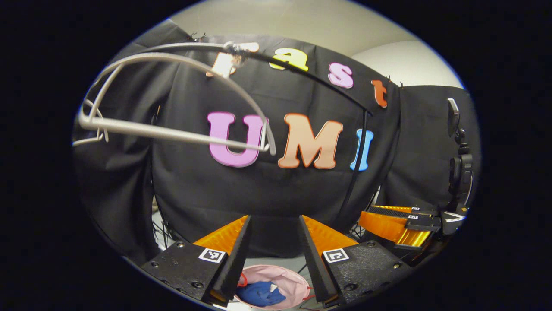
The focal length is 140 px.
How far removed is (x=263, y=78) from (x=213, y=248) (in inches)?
28.59

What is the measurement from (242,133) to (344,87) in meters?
0.656

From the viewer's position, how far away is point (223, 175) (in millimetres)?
630

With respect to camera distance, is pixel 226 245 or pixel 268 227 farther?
pixel 268 227

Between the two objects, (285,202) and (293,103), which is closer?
(293,103)

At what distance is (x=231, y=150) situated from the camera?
0.624m

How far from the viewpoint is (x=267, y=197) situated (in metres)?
0.684

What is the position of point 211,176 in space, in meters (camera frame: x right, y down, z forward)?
(-0.317, 0.107, 0.623)

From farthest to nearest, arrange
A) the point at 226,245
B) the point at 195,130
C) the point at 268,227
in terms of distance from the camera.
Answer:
the point at 268,227 > the point at 195,130 > the point at 226,245

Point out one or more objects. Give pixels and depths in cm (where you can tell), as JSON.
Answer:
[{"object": "blue clothes", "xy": [261, 293]}, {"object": "bare white hanger", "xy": [173, 131]}, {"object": "pink laundry hamper", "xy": [282, 272]}, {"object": "dark curved rail", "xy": [322, 82], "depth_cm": 23.2}, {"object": "black booth cloth", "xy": [267, 190], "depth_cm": 67.5}]

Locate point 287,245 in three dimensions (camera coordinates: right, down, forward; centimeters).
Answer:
(9.1, 70.9, 79.9)

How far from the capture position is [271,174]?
0.662 metres

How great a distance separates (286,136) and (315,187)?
346 millimetres

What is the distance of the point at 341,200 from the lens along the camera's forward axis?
28.80 inches

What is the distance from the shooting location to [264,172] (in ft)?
2.150

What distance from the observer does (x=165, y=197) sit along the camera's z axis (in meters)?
0.597

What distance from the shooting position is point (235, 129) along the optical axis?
0.610 metres

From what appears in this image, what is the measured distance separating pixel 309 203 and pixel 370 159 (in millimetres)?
470
